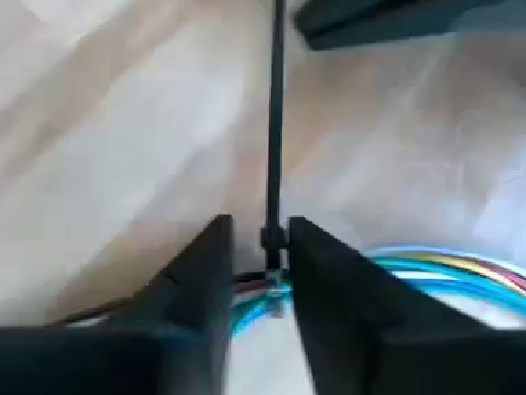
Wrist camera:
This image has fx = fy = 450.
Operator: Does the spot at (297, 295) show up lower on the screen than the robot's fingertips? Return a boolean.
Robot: true
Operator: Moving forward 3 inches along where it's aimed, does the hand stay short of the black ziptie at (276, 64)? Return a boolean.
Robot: false
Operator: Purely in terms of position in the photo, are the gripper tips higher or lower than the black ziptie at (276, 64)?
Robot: lower
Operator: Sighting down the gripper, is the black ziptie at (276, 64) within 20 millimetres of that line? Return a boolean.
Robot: false
